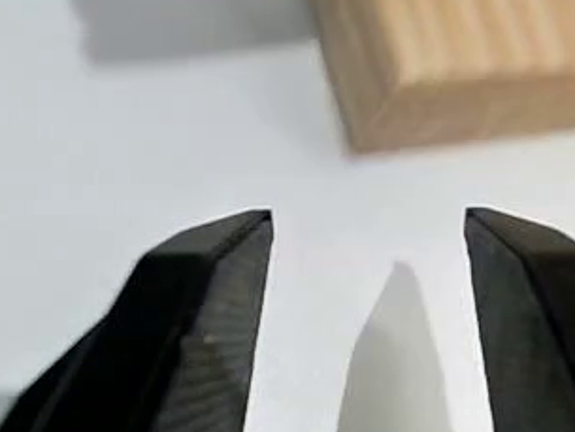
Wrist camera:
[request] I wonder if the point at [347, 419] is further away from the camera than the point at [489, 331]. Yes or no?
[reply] yes
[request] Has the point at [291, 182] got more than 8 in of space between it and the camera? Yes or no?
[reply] no
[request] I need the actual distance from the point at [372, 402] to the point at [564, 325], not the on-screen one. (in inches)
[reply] 2.2
